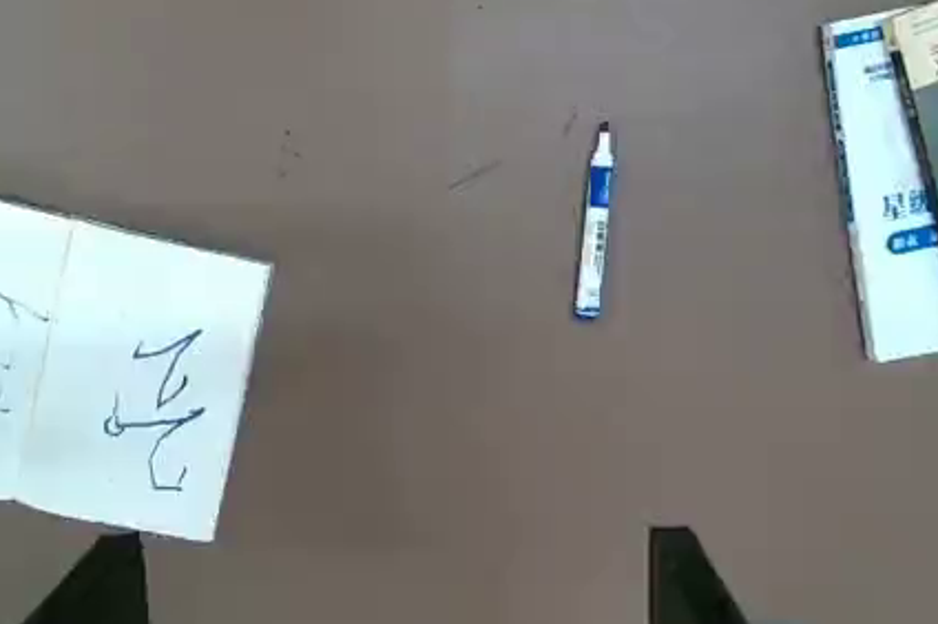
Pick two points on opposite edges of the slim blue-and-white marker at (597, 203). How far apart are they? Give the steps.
Actual size ≈ 13.7 cm
Edge pixels: (586, 319), (606, 121)
Apparent size = √((606 - 586)² + (319 - 121)²) = 199 px
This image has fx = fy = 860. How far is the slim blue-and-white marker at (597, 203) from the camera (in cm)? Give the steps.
Depth = focal length × actual size / apparent size = 860 × 13.7 / 199 = 59.2 cm
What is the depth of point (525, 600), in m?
0.632
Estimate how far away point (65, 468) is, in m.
0.610
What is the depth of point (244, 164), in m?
0.590
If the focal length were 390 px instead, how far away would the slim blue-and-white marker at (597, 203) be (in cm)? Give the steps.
Depth = focal length × actual size / apparent size = 390 × 13.7 / 199 = 26.8 cm
